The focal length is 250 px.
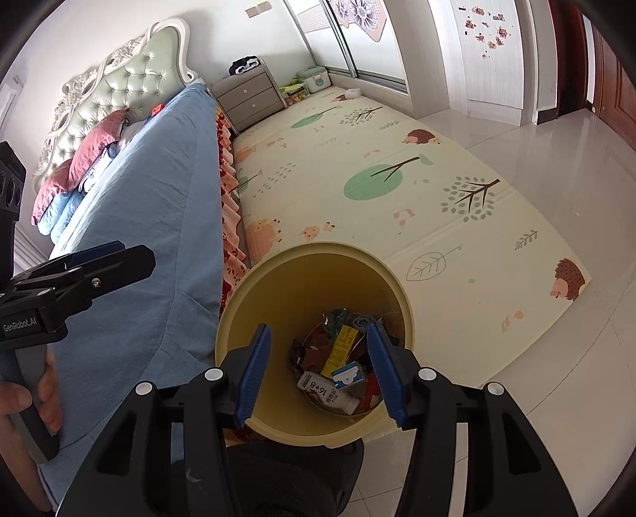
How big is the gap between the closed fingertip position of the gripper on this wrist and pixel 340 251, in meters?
0.233

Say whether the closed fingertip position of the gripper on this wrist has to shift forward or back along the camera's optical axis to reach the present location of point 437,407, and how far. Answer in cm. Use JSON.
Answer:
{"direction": "back", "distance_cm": 7.1}

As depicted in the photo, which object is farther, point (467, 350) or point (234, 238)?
point (234, 238)

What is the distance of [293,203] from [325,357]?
0.565 meters

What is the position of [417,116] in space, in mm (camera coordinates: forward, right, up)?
(909, 471, 705)

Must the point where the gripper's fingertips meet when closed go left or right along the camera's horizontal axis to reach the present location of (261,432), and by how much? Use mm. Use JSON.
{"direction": "left", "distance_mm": 67}

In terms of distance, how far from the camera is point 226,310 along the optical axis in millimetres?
366

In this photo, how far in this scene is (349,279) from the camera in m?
0.410

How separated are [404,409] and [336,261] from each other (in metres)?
0.312

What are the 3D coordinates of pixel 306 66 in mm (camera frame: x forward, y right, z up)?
(1521, -82, 1674)

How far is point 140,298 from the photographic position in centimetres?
26.0

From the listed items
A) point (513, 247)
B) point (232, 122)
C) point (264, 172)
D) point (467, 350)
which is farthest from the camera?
point (232, 122)

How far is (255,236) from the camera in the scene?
2.752ft

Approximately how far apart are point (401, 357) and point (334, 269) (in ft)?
1.008

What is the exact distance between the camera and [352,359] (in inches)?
18.56

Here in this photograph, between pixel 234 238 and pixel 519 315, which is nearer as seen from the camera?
pixel 519 315

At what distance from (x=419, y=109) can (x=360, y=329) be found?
101.9 cm

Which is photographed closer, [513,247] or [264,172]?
[513,247]

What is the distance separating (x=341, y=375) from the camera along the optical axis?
405mm

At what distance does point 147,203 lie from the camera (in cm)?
35.3

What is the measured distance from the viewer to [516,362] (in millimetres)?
369

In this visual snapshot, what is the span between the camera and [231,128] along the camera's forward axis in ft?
4.554

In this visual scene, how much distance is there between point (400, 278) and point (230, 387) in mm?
554

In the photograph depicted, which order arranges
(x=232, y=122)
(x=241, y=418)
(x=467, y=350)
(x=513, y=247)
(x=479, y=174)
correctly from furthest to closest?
1. (x=232, y=122)
2. (x=479, y=174)
3. (x=513, y=247)
4. (x=467, y=350)
5. (x=241, y=418)

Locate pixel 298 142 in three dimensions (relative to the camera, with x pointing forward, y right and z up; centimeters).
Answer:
(110.1, -8.9, 61.9)

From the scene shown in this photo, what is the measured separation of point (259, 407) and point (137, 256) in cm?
28.7

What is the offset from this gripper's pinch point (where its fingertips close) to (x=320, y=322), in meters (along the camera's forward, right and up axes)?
(0.419, 0.008, -0.089)
